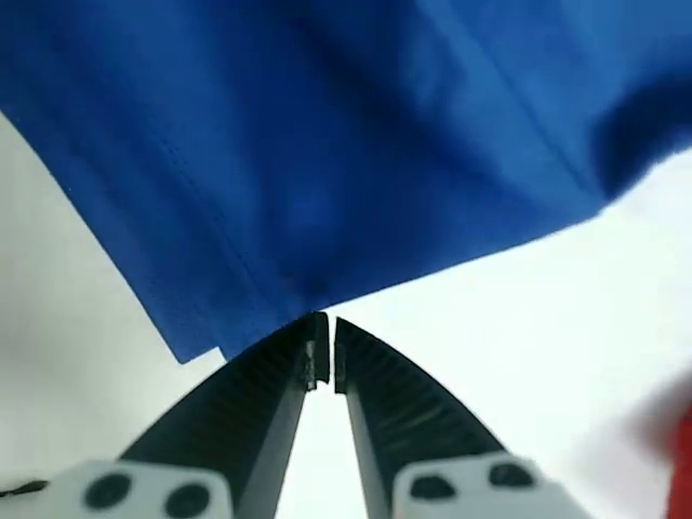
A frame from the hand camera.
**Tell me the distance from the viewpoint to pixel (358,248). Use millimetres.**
approx. 126 mm

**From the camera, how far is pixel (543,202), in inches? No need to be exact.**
approx. 5 in

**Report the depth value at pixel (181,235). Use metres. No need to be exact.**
approx. 0.13 m

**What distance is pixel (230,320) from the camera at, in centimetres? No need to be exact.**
approx. 14 cm

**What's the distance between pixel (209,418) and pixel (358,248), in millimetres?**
approx. 56 mm

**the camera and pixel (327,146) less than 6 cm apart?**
no

